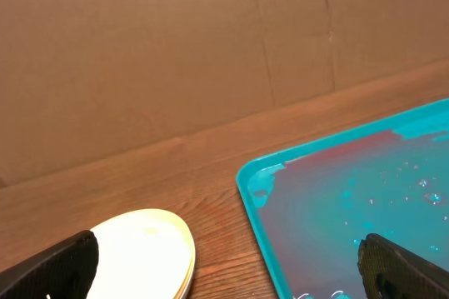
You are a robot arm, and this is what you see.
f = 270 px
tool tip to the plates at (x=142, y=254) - 272 mm
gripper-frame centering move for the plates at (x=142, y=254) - 107 mm to the left and 186 mm down
